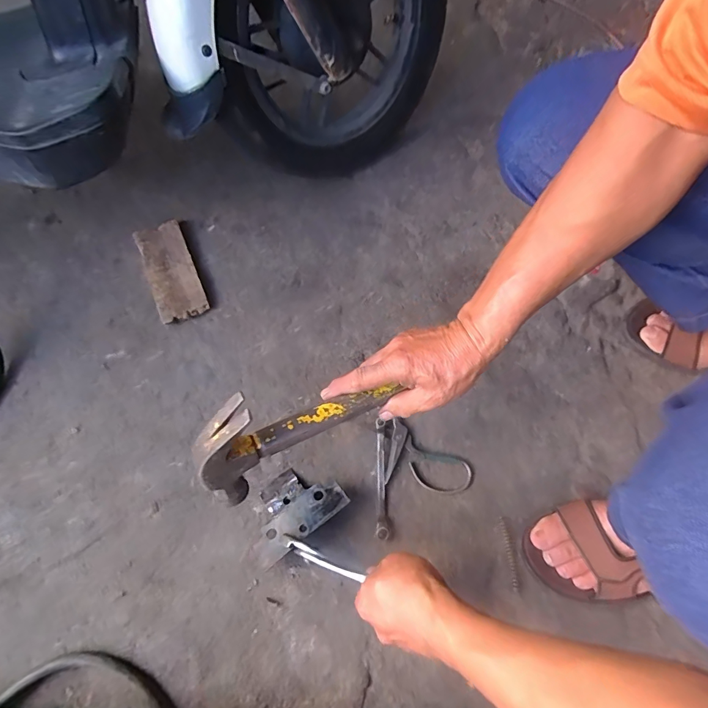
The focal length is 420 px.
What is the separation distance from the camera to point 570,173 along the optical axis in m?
0.311

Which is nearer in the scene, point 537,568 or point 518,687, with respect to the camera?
point 518,687

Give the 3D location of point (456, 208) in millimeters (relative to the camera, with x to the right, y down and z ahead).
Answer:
(159, -226, 651)

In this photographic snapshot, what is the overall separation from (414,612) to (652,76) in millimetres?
398

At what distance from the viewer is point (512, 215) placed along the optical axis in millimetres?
644

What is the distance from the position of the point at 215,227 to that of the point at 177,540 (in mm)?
449

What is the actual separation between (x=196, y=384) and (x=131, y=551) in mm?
208

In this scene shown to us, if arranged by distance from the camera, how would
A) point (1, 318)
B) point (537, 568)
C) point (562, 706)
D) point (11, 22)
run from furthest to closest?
point (1, 318) → point (11, 22) → point (537, 568) → point (562, 706)

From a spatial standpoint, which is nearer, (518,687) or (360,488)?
(518,687)

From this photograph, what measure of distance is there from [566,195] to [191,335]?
48.3 centimetres

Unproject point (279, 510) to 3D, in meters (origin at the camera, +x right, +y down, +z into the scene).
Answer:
(-0.087, 0.183, 0.489)

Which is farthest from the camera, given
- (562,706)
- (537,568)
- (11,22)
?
(11,22)

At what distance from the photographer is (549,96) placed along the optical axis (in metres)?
0.371

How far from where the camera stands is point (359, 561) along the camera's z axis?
1.569ft

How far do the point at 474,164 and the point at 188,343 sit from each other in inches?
20.67

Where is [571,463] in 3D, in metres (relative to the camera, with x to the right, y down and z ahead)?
(0.264, 0.132, 0.507)

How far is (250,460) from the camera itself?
358mm

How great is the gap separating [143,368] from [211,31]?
0.405m

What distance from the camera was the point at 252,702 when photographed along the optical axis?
0.435 meters

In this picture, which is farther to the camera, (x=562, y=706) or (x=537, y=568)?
(x=537, y=568)

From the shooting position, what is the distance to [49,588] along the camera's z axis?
475mm

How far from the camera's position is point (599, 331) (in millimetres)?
572

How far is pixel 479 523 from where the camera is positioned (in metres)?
0.488
